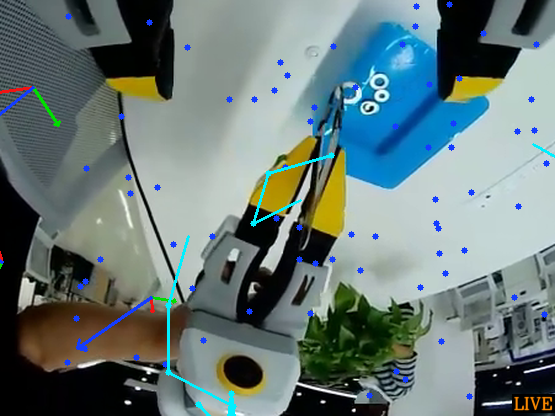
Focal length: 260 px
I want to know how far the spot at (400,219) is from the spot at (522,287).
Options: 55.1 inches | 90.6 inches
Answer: 90.6 inches
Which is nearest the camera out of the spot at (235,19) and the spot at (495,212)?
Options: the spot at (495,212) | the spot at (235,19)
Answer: the spot at (235,19)
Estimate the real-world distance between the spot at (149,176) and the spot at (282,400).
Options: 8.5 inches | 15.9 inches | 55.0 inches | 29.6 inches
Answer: 15.9 inches
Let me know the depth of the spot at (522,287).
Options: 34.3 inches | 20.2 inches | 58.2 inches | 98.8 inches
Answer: 58.2 inches
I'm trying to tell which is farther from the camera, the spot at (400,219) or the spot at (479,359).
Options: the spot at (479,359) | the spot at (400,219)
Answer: the spot at (479,359)
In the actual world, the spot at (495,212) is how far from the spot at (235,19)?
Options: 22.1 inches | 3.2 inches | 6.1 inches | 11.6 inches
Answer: 22.1 inches
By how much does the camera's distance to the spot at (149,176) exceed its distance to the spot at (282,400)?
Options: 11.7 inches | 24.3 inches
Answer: 11.7 inches
